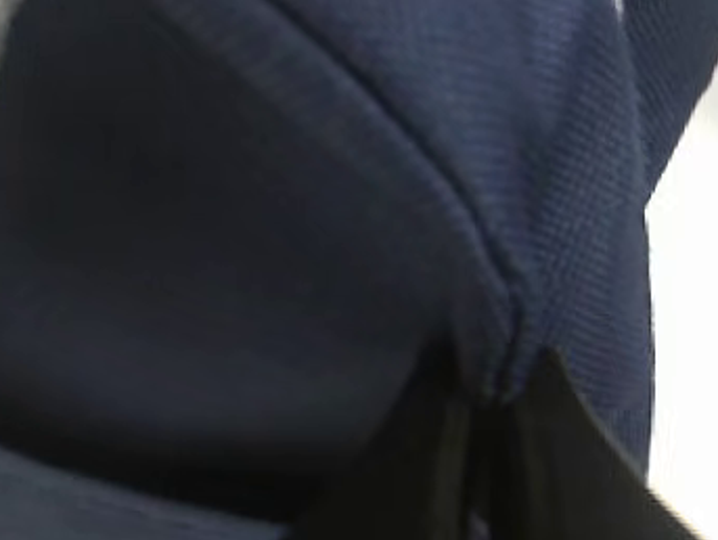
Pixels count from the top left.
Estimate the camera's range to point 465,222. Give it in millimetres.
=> 96 millimetres
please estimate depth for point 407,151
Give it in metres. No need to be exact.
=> 0.09 metres
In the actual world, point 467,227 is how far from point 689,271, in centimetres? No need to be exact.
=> 32 centimetres
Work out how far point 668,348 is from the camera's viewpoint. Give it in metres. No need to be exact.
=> 0.37 metres
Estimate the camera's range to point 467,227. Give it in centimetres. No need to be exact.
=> 10 centimetres
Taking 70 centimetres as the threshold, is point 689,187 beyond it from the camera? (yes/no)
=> no
